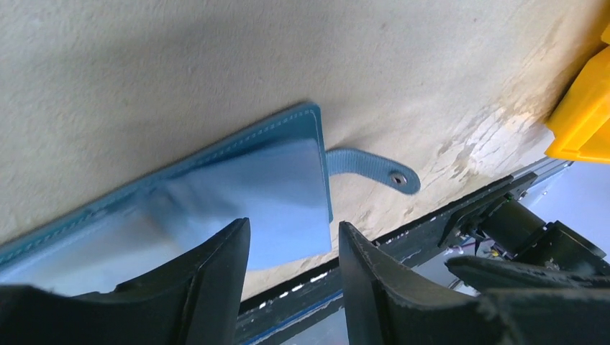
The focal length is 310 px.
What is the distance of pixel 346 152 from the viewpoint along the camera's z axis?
176 mm

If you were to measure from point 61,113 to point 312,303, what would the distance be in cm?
28.0

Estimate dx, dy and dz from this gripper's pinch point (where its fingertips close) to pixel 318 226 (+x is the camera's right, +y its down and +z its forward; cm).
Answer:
(1.3, 0.4, 2.2)

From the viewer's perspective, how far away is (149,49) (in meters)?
0.09

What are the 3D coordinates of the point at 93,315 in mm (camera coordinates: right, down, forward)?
(-29, 19, 41)

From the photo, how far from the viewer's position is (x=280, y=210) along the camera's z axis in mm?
150

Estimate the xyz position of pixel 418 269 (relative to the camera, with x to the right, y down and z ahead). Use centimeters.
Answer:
(16.5, 14.4, 46.9)

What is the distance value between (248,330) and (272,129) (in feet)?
0.71

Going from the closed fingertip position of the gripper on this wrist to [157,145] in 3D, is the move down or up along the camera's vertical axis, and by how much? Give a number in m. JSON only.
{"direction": "up", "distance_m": 0.035}

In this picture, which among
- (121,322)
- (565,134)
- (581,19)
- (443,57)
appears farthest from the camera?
(565,134)

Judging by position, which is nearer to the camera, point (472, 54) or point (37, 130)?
point (37, 130)

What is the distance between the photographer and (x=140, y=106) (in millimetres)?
103

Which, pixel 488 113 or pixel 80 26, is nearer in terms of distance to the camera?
pixel 80 26

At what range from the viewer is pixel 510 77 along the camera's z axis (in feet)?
0.77

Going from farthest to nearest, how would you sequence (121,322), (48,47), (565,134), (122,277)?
(565,134) → (122,277) → (48,47) → (121,322)

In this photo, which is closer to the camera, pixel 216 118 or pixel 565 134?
pixel 216 118

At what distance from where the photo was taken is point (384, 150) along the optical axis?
0.21 metres

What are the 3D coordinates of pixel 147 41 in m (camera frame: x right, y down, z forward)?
(-0.049, -0.040, 0.092)

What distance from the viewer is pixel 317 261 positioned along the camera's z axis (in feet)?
0.88

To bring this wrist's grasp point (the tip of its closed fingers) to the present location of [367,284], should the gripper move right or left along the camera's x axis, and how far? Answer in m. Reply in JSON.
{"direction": "right", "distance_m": 0.023}

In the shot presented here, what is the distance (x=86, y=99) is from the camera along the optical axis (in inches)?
3.67

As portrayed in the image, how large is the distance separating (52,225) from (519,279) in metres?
0.17

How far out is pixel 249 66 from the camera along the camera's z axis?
0.378ft

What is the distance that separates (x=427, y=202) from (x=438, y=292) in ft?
0.89

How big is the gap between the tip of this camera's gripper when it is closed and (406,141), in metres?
0.11

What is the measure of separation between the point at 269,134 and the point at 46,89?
0.244ft

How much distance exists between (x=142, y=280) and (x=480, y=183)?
1.307 ft
